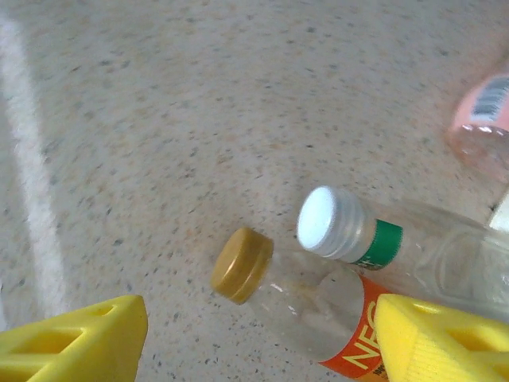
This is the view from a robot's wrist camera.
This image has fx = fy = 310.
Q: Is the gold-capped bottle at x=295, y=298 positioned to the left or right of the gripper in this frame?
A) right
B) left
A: A) right
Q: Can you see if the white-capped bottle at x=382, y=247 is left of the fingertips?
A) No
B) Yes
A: A) No
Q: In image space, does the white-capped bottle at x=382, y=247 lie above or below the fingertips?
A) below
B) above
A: B) above
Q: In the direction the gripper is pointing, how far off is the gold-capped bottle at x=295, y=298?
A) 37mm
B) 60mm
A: B) 60mm
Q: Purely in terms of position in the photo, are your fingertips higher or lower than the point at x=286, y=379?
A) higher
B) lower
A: A) higher
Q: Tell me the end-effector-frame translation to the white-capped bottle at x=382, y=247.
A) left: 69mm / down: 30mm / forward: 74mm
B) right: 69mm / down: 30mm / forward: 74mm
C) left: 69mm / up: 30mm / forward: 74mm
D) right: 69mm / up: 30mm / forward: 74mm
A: B) right: 69mm / down: 30mm / forward: 74mm
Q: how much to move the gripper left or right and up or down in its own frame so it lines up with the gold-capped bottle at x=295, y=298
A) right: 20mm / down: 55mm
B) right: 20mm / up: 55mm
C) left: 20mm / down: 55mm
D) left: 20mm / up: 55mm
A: A) right: 20mm / down: 55mm
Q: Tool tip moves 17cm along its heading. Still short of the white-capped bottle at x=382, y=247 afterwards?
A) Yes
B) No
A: B) No
